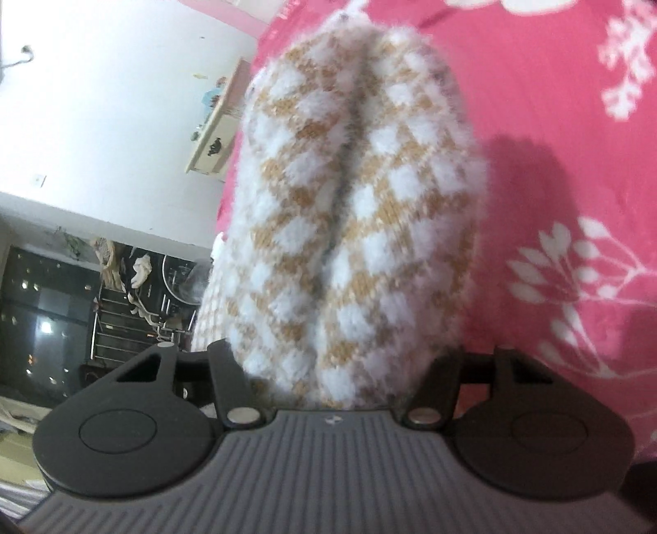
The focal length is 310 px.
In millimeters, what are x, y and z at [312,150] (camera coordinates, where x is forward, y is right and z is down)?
(77, -6, -32)

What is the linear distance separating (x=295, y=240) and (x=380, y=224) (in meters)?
0.021

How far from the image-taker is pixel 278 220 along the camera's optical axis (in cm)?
7.4

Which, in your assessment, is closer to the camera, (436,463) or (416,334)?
(436,463)

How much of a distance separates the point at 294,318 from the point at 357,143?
0.051 meters

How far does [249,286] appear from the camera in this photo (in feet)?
0.251

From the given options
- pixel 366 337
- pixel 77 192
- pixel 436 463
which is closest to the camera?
pixel 436 463

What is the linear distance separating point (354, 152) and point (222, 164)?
1.611 meters

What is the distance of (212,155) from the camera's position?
141.3 cm

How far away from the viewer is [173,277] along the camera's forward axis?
1907 millimetres

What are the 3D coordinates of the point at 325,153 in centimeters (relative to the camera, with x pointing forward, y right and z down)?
(7.8, -0.2, -3.2)

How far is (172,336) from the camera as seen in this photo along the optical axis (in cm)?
201.6

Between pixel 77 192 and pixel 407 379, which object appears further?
pixel 77 192

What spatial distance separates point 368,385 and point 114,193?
187.5 centimetres

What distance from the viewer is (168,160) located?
1.545m

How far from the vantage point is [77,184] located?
1.236 metres

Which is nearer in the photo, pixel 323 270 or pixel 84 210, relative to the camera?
pixel 323 270

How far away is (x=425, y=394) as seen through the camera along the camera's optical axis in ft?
0.217

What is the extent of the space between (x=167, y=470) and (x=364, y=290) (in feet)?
0.189

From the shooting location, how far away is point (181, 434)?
0.164 ft

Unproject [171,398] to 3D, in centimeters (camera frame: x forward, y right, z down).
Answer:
(6.0, -3.8, 3.0)

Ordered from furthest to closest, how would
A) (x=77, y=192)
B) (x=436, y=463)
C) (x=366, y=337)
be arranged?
(x=77, y=192) → (x=366, y=337) → (x=436, y=463)

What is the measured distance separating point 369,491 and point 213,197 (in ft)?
6.301
